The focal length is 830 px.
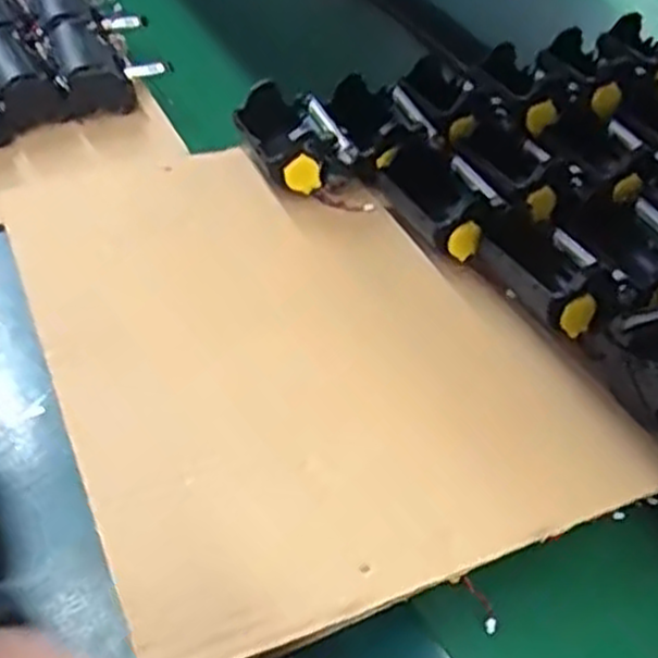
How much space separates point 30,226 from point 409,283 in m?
0.227

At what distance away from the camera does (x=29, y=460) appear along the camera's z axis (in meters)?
0.411

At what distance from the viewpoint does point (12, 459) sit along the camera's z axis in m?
0.410

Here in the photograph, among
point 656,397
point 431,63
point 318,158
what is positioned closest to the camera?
point 656,397

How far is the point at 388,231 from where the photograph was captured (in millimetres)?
472

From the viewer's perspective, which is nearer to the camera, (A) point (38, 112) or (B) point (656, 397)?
(B) point (656, 397)

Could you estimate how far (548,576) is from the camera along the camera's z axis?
15.78 inches

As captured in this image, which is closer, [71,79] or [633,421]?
[633,421]

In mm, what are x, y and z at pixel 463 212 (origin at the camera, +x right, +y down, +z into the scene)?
(69, -60, 427)

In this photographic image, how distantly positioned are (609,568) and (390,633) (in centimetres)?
12.2

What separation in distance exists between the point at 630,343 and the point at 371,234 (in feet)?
0.511

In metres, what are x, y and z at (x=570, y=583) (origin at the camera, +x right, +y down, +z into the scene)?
(0.117, 0.123, 0.403)

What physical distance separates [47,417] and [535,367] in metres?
0.251

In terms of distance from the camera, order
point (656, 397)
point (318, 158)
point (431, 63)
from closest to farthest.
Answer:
point (656, 397) < point (318, 158) < point (431, 63)

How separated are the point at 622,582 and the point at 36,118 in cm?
46.3

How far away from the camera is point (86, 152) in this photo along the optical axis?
0.564 m

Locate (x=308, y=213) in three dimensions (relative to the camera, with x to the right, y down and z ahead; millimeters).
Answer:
(-12, -65, 473)

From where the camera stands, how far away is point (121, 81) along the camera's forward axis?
1.872 ft

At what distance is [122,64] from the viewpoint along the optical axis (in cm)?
59.6

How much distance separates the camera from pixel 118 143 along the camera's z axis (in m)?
0.573

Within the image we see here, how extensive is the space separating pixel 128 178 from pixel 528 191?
0.763 feet

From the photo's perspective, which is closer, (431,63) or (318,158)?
(318,158)

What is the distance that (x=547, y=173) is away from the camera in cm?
45.1
